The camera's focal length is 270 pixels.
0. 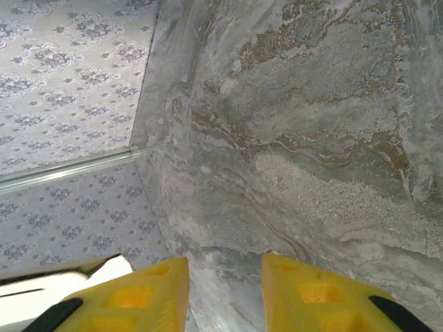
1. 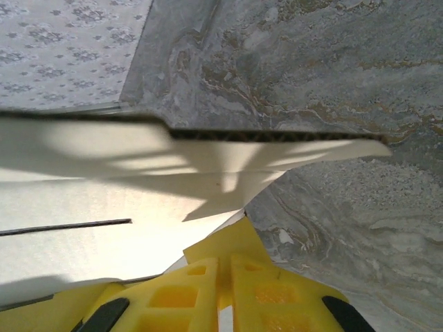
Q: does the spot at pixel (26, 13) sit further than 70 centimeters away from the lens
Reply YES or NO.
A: NO
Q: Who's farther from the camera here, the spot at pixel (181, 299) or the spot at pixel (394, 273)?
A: the spot at pixel (394, 273)
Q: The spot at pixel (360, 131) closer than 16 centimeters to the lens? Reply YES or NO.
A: NO
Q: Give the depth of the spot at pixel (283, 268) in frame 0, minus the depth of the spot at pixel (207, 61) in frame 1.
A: -27.9 centimeters
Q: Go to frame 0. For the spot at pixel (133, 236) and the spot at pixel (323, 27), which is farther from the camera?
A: the spot at pixel (133, 236)
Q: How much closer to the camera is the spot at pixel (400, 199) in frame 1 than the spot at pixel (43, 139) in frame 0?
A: 43.8 centimeters
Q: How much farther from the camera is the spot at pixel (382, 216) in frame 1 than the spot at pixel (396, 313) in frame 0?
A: 15.3 centimeters
